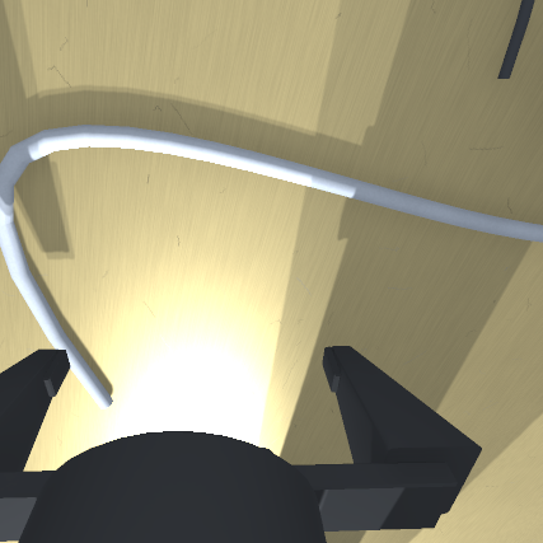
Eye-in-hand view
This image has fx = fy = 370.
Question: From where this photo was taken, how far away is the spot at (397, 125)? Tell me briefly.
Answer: The spot at (397, 125) sits about 12.0 centimeters away.

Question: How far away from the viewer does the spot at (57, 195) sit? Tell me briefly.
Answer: Maybe 11.4 centimeters.

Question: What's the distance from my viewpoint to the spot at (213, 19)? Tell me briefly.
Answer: Roughly 10.0 centimeters.

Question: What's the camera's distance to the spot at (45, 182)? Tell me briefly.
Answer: Approximately 11.2 centimeters.

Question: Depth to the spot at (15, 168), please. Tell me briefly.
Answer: About 10.4 centimeters.

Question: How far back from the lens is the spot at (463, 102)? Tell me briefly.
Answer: 12.0 centimeters from the camera.

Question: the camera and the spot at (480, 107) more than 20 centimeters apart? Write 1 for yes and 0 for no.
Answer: 0

